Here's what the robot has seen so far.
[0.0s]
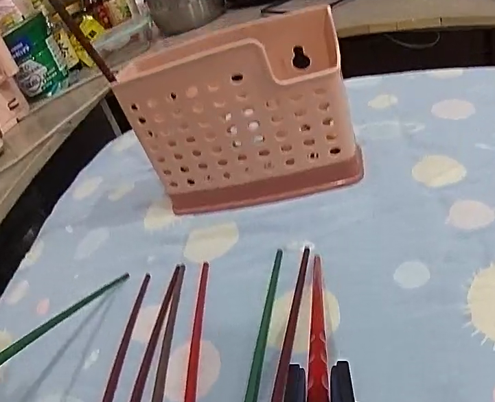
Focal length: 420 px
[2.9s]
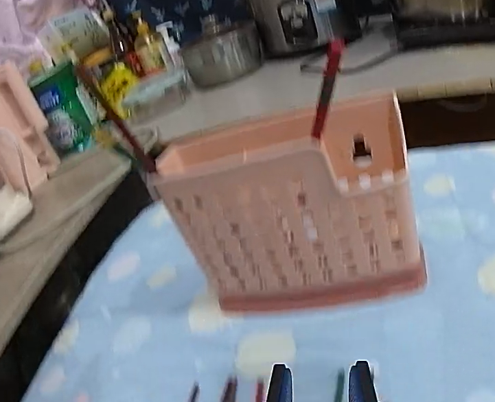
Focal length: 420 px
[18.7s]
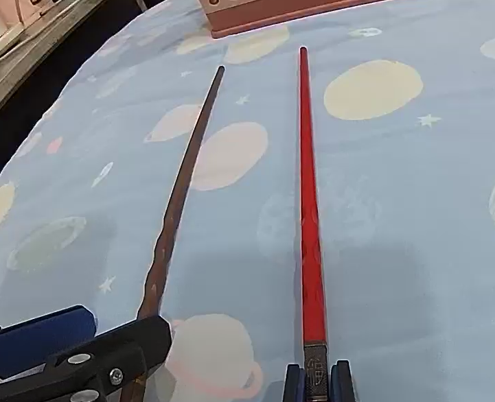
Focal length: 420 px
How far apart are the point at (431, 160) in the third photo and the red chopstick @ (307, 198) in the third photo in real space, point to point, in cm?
about 5.4 centimetres
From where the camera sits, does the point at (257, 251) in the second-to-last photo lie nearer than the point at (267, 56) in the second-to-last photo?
yes
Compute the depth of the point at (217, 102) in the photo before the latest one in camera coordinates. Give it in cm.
about 84.4 centimetres
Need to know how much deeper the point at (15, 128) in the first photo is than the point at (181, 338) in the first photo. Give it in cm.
about 45.6 centimetres
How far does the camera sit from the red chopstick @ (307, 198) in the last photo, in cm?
about 17.2 centimetres
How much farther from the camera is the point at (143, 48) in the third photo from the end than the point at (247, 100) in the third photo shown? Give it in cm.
65.9 centimetres
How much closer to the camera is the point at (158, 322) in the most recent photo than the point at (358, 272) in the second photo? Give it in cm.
16.7 centimetres
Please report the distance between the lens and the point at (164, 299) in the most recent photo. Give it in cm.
about 17.2 centimetres
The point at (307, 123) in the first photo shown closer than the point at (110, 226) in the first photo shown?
yes
